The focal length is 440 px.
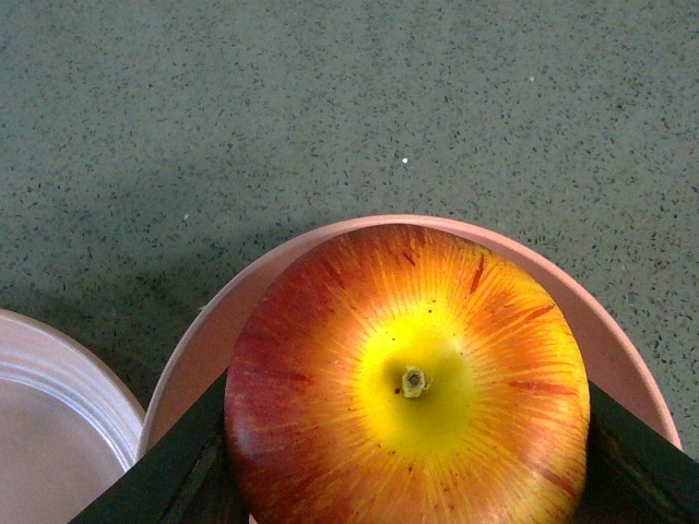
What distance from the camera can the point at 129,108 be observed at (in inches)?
8.46

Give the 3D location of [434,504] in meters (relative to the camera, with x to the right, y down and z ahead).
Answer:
(0.012, 0.034, 0.062)

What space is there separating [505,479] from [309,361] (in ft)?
0.11

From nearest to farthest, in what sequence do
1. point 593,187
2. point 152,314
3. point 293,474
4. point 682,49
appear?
1. point 293,474
2. point 152,314
3. point 593,187
4. point 682,49

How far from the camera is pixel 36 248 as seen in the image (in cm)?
18.5

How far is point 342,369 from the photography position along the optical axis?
69 millimetres

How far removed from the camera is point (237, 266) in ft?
0.61

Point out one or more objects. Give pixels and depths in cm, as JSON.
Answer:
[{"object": "apple", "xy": [410, 382], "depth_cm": 7.1}]

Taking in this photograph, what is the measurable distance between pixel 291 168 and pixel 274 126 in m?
0.03

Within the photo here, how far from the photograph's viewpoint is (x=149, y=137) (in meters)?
0.21

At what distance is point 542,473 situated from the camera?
65 millimetres

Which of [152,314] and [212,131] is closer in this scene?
[152,314]

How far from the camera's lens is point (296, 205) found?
0.20 m

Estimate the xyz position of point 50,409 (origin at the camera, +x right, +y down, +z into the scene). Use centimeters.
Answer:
(-10.5, 5.0, 15.2)

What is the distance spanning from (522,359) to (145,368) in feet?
0.47

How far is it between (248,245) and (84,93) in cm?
12.4

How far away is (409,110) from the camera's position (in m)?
0.22
